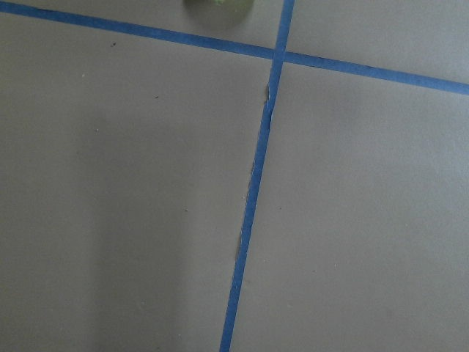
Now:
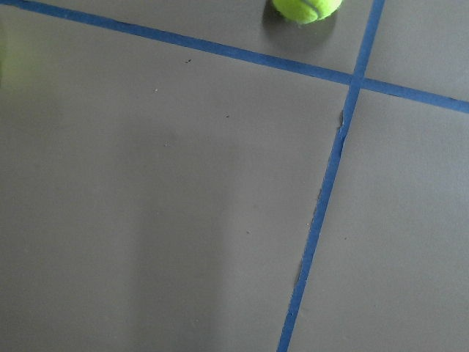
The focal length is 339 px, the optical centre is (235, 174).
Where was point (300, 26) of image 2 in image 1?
[218, 3]
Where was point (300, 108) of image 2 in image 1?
[226, 84]
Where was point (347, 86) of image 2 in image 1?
[270, 61]
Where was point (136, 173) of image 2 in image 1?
[70, 160]
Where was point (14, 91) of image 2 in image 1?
out of view
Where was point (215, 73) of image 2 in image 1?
[141, 55]
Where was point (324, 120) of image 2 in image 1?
[251, 95]
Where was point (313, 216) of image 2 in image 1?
[248, 189]
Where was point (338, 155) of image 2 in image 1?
[267, 128]
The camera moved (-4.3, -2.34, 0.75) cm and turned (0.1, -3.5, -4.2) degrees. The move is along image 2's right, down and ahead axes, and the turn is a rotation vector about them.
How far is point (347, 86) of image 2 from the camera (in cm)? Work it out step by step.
Same point in image 1: (270, 61)
Lens distortion: small
Corrected for the turn = (270, 61) rotated by (-0.1, 3.5, 4.2) degrees = (299, 64)
Shift in x = 299 − 347 = -48 px
Pixels from centre = 299 − 235 = 64 px
Depth = (focal length × move right − pixels from centre × move ahead) ÷ shift = (339 × (-4.3) − 64 × 0.75) ÷ (-48) = (-1457.7 − 48) ÷ (-48) = -1505.7 ÷ (-48) = 31.4 cm
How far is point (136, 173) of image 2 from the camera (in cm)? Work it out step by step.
Same point in image 1: (70, 160)
Lens distortion: small
Corrected for the turn = (70, 160) rotated by (-0.1, 3.5, 4.2) degrees = (96, 150)
Shift in x = 96 − 136 = -40 px
Pixels from centre = 96 − 235 = -139 px
Depth = (focal length × move right − pixels from centre × move ahead) ÷ shift = (339 × (-4.3) − (-139) × 0.75) ÷ (-40) = (-1457.7 − (-104.25)) ÷ (-40) = -1353.45 ÷ (-40) = 33.8 cm
